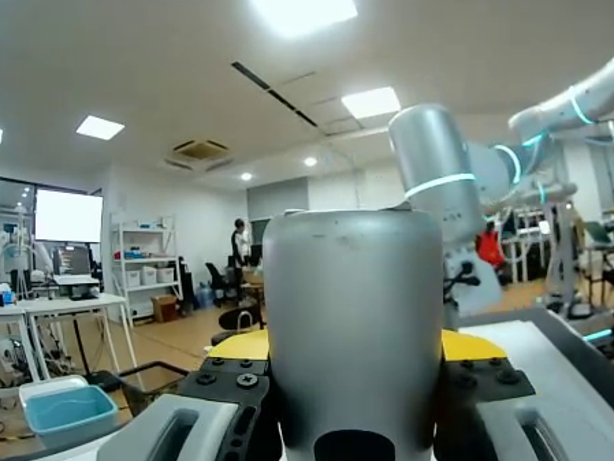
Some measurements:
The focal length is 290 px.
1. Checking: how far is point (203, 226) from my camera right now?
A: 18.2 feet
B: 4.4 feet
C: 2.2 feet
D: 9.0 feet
A
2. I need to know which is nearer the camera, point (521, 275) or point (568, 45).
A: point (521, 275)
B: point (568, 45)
B
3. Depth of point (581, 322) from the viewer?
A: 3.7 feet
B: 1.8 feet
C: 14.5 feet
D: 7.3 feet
A
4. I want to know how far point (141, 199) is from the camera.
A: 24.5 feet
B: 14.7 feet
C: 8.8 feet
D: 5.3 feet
B
